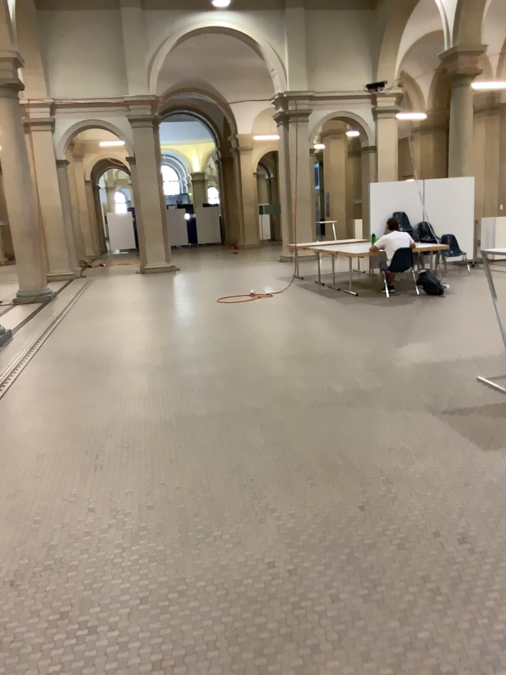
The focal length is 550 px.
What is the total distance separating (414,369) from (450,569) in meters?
2.82

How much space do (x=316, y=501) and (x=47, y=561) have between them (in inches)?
52.9

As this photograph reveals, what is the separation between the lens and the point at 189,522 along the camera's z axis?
2797 millimetres

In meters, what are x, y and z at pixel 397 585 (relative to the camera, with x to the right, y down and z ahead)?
(0.59, 1.03, 2.23)

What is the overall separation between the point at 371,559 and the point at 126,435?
83.6 inches

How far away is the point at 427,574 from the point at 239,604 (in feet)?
2.55

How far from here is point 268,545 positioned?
256cm

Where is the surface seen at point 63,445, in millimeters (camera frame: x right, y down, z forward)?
(-1314, 805, 3863)

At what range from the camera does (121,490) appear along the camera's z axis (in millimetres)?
3162

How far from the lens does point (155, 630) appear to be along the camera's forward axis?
2.09m

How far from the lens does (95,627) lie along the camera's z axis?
6.95 ft

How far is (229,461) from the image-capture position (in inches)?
136

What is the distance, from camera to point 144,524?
9.18 feet

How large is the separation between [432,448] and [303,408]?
43.5 inches

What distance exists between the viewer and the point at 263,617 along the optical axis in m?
2.12

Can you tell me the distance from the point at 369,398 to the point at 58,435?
2383 mm

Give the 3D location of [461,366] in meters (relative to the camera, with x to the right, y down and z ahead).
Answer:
(1.86, 0.32, 4.93)

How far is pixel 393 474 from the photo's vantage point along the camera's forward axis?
3.14 m
